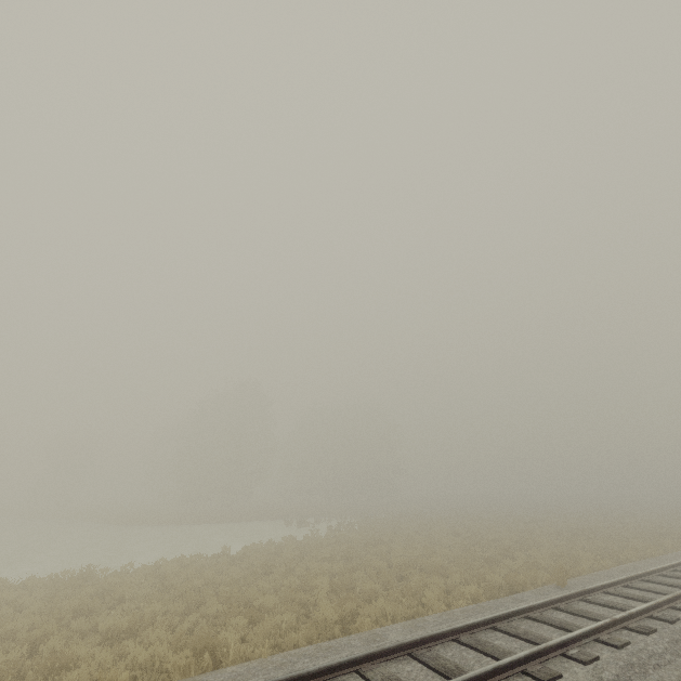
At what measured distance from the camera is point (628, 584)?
35.1 ft

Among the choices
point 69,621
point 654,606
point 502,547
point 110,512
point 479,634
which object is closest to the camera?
point 479,634

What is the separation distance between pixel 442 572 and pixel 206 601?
28.7ft

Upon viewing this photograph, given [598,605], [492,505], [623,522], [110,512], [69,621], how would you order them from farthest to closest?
[492,505]
[110,512]
[623,522]
[69,621]
[598,605]

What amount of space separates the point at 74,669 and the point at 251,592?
483cm

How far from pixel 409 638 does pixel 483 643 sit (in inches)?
58.1

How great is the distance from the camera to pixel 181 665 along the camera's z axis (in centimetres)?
675

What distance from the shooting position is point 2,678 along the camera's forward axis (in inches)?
257

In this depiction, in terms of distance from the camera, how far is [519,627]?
7.71 metres

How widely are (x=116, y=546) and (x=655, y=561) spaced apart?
32.5 meters

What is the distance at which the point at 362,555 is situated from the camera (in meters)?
17.6

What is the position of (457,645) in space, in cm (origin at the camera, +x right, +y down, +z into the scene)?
(240, 635, 702)

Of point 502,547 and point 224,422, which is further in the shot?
point 224,422

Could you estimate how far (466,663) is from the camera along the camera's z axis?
20.8ft

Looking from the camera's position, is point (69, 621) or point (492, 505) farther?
point (492, 505)

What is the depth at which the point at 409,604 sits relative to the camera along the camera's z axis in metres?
10.6

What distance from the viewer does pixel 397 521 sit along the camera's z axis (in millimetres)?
31586

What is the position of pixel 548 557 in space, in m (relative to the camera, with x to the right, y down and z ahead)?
(9.77, 10.37, 16.18)

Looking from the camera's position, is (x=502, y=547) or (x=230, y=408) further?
(x=230, y=408)

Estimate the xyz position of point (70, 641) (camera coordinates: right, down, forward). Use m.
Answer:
(-6.62, 7.48, 8.35)
